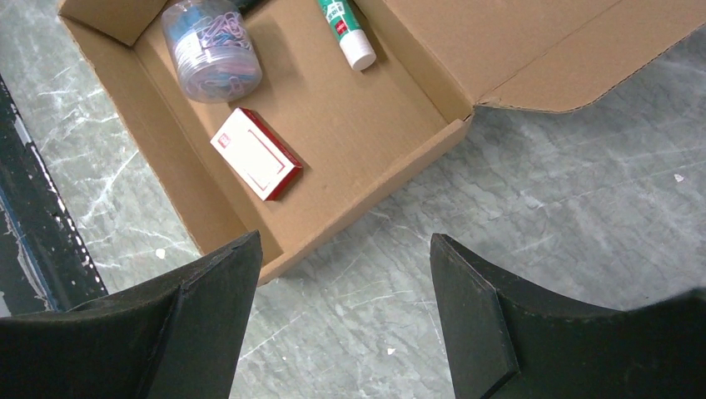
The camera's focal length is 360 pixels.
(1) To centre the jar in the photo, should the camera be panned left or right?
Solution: left
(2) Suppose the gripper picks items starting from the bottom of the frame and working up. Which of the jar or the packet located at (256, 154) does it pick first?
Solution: the packet
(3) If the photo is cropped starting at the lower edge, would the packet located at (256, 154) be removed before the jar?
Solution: yes
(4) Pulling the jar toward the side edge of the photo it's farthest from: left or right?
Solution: right
